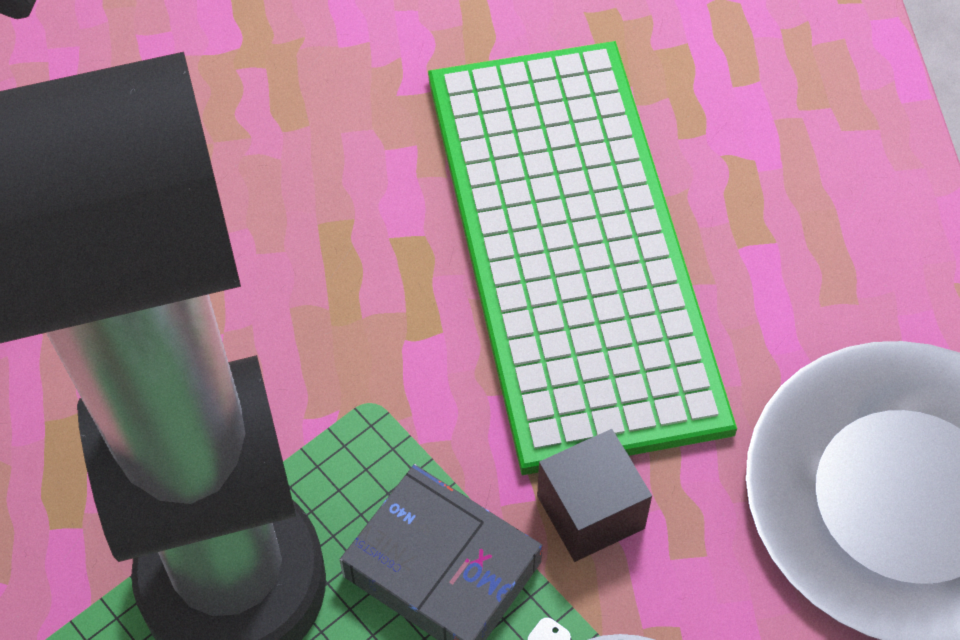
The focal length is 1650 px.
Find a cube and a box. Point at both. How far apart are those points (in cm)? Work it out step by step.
Cube: at (593, 495), depth ≈ 91.1 cm
Box: at (441, 559), depth ≈ 91.2 cm
Offset in the image plane ≈ 9.1 cm
Depth offset = 91.2 - 91.1 = 0.1 cm
Total distance = sqrt(offset in the image plane^2 + depth offset^2) = sqrt(9.1^2 + 0.1^2) = 9.1 cm
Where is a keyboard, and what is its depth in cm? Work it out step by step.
Position in the image: (576, 256)
Edges: (475, 278), (675, 231)
Size in pixels = sqrt((675 - 475)^2 + (278 - 231)^2) = 205 px
Actual size ≈ 13.1 cm
Depth = focal length * actual size / size in pixels = 1650 * 13.1 / 205 = 105.4 cm
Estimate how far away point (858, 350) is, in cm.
99.5
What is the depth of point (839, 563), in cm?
93.2
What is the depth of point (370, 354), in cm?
101.0
